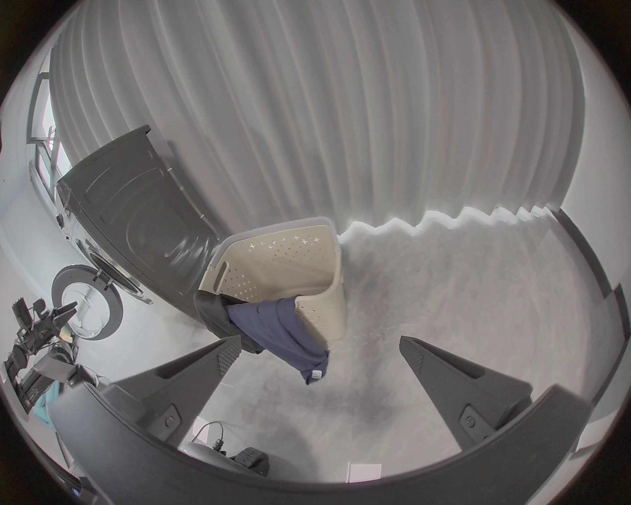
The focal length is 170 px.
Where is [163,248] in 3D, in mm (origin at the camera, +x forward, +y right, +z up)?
(489, -554, 12)

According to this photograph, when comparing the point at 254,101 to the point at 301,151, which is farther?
the point at 301,151

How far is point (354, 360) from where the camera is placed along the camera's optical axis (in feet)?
1.628

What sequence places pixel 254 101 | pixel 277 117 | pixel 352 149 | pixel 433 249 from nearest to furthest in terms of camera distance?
1. pixel 254 101
2. pixel 277 117
3. pixel 352 149
4. pixel 433 249

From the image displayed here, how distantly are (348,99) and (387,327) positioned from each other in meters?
0.808

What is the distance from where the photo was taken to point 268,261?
0.607 meters

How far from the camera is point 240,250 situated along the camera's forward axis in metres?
0.554

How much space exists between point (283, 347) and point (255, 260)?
1.052ft

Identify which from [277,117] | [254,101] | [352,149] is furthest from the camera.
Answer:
[352,149]

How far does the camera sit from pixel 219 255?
49.5cm

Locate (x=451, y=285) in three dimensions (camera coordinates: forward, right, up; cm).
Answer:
(56.3, 53.8, -13.7)

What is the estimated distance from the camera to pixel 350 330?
569 mm

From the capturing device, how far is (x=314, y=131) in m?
0.521

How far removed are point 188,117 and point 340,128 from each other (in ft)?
2.204

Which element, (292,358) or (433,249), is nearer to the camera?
(292,358)

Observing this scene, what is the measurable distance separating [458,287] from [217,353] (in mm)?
784

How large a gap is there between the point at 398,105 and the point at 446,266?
0.663 metres

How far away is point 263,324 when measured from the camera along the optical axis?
34.7cm

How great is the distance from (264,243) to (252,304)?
0.236 m

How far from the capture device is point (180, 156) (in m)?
0.583

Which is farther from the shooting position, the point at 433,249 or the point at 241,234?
the point at 433,249

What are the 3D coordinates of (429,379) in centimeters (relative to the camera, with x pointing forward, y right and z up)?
(6.5, 5.9, -6.7)

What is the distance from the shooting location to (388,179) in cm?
65.3
